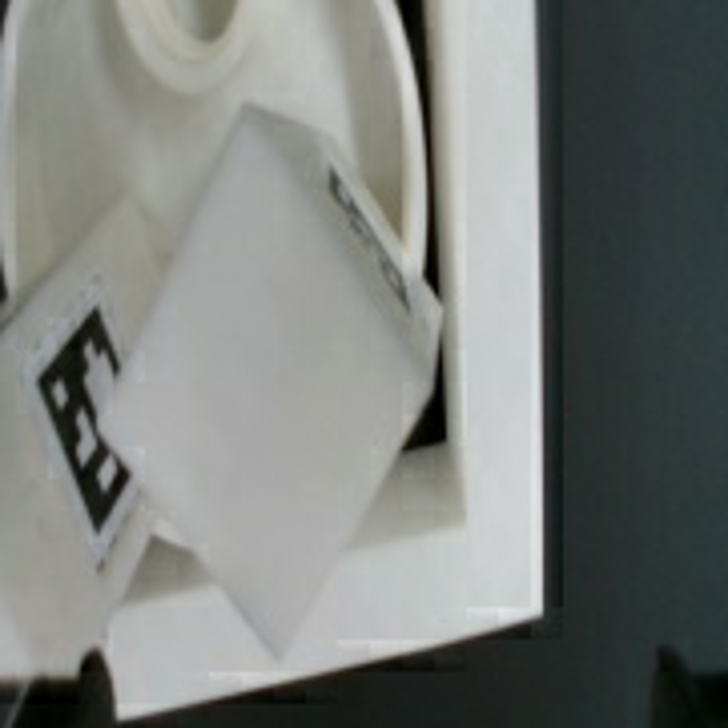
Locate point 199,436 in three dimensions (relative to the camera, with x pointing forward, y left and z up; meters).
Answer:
(0.092, 0.024, -0.006)

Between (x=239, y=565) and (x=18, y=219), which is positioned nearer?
(x=239, y=565)

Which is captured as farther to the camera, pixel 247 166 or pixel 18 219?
pixel 18 219

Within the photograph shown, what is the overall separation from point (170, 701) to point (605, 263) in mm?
139

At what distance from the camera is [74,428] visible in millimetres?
117

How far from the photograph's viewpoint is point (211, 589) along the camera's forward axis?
0.166 metres

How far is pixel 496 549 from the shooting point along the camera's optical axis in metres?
0.167

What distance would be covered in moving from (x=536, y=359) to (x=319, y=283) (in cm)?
8.4

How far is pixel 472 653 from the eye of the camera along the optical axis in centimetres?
20.7

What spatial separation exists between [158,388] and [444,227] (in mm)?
85

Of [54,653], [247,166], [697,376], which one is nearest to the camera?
[247,166]

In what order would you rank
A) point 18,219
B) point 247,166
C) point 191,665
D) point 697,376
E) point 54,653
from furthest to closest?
point 697,376
point 191,665
point 18,219
point 54,653
point 247,166

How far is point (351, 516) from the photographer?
0.095m

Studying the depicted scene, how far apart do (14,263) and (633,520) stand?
0.180 metres

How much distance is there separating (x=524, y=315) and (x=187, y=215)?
0.088 m

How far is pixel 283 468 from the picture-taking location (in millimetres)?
93

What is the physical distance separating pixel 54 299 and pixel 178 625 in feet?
0.223

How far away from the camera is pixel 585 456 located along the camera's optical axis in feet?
0.641

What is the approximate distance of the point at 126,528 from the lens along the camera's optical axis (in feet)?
0.416

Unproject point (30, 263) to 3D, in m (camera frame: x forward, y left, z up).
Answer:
(0.155, 0.082, 0.014)

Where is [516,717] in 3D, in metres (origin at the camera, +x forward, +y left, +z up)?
(0.213, -0.051, -0.066)

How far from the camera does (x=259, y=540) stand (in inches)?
3.73

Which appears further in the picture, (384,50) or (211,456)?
(384,50)
